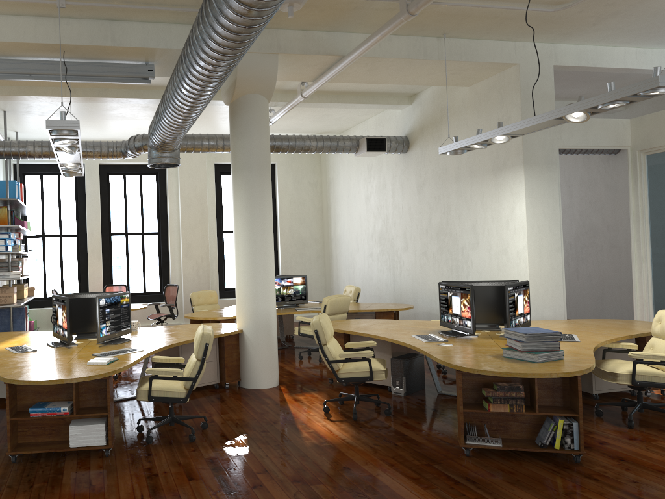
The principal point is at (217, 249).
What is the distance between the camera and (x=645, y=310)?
805cm

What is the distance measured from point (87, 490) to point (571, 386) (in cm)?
381

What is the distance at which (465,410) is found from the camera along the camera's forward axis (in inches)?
181

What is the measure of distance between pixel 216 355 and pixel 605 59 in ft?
22.4

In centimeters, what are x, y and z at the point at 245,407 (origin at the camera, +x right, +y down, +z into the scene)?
(31, 174, 634)

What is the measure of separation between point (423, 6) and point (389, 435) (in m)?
4.07

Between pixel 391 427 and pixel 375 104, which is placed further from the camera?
pixel 375 104

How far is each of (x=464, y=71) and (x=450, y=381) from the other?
4249mm

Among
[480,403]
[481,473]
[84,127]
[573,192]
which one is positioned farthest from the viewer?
[573,192]

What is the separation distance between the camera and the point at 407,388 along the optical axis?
6.64 m

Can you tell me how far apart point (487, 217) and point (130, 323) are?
545cm

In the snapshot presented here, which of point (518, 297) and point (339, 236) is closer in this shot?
point (518, 297)

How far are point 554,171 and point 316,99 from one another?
3.91 metres

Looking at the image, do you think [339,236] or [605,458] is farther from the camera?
[339,236]

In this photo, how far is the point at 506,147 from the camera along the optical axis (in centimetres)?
807

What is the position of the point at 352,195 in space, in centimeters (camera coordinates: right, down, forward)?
(301, -121, 1286)

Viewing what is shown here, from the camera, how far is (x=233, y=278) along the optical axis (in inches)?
881

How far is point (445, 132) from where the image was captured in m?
9.44

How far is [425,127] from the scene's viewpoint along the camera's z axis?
1001 cm

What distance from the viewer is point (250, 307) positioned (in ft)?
23.8

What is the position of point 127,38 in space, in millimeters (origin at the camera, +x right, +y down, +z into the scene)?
(-1040, -2448, 6669)

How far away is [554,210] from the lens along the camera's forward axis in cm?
786

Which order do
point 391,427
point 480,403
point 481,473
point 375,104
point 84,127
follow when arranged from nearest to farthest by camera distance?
point 481,473
point 480,403
point 391,427
point 375,104
point 84,127
